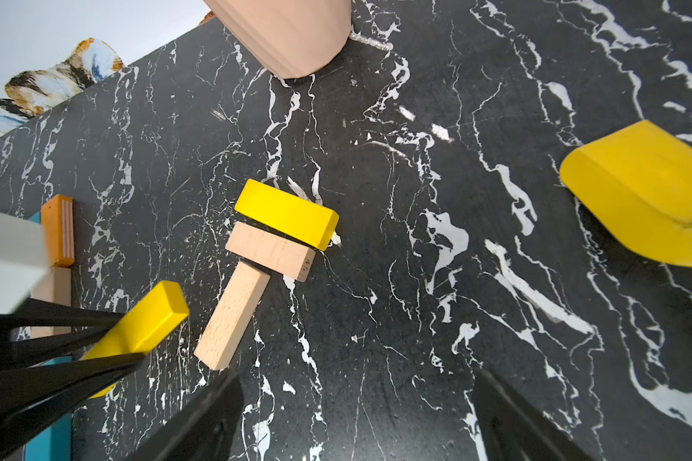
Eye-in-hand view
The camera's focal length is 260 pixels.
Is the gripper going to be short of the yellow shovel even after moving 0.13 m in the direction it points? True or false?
false
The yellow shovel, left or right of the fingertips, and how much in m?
right 0.159 m
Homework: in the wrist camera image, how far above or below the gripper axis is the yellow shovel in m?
up 0.043 m
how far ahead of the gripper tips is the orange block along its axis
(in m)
approx. 0.197 m
